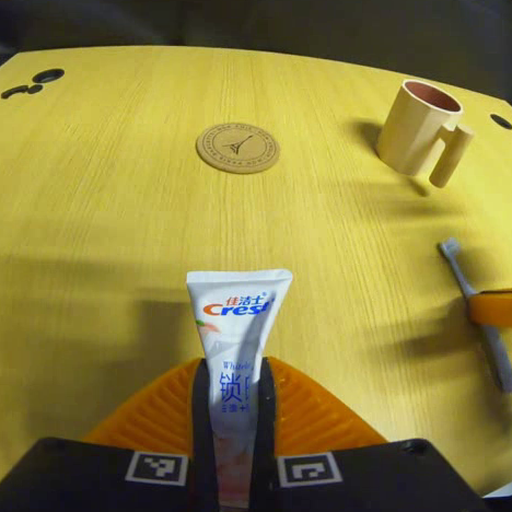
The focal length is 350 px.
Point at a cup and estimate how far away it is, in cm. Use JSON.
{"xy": [427, 111], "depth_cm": 31.5}
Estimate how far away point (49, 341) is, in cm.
21.0
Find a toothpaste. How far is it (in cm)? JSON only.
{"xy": [236, 297], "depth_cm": 13.3}
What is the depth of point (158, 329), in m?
0.232
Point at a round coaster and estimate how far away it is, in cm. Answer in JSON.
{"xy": [236, 146], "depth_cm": 38.1}
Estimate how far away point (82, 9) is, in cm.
44.6
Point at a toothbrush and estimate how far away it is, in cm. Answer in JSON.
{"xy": [499, 359], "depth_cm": 22.6}
